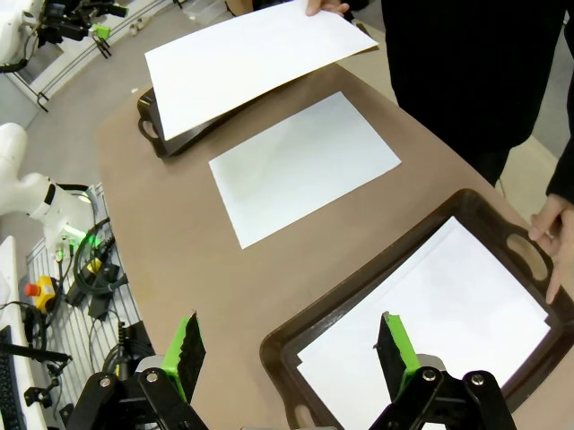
[request] Of the spot at pixel x=101, y=366 and the spot at pixel x=100, y=398, is the latter farther from the camera?
[1] No
[2] Yes
[reply] [1] No
[request] Let me know the depth of the spot at pixel x=469, y=396.
[1] 12.6 cm
[2] 20.2 cm
[3] 7.8 cm
[reply] [3] 7.8 cm
[request] How much distance lies between the spot at pixel x=268, y=69 and the spot at pixel x=99, y=106, point to point?
[1] 154.5 cm
[2] 304.9 cm
[reply] [2] 304.9 cm
[request] Is the spot at pixel x=477, y=177 less than 100 cm from the camera?
[1] No
[2] Yes
[reply] [2] Yes
[request] Which one is closer up, the spot at pixel x=355, y=153 or the spot at pixel x=99, y=106?
[1] the spot at pixel x=99, y=106
[2] the spot at pixel x=355, y=153
[reply] [2] the spot at pixel x=355, y=153
[request] At what distance from the camera does the spot at pixel x=268, y=69 appear?
[1] 39.5 cm
[2] 19.1 cm
[reply] [1] 39.5 cm
